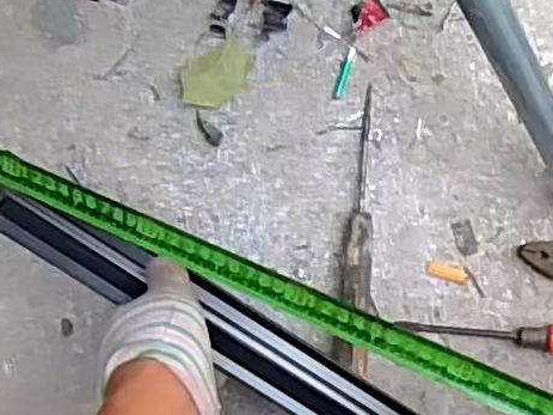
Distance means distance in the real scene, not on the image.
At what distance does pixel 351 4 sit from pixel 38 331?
372 millimetres

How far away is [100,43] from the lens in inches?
26.47

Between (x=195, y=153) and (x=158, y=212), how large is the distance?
0.188ft

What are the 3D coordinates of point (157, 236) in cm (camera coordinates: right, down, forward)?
(-6.9, 1.7, 47.2)

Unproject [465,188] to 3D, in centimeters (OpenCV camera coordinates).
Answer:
(14.6, -1.5, 59.9)

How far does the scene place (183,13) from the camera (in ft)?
2.151

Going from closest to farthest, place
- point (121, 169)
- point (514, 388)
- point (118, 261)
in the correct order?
point (514, 388) < point (118, 261) < point (121, 169)

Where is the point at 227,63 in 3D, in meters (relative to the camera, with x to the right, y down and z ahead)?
(-0.038, -0.114, 0.644)

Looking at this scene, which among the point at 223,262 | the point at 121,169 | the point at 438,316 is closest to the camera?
the point at 223,262

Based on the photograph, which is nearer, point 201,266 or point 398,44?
point 201,266

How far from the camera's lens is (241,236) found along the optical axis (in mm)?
646

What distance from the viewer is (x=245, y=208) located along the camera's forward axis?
64.5cm

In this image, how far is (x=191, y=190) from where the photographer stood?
657mm

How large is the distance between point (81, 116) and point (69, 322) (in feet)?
0.561

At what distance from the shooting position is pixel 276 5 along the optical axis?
25.03 inches

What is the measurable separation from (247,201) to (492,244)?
7.85 inches

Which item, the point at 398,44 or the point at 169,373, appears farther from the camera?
the point at 398,44

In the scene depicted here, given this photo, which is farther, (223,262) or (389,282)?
(389,282)

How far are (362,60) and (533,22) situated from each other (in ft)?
0.442

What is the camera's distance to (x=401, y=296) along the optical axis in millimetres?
613

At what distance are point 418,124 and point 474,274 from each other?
12.5cm

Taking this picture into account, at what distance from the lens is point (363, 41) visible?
0.618m

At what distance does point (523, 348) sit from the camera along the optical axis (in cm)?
59.0
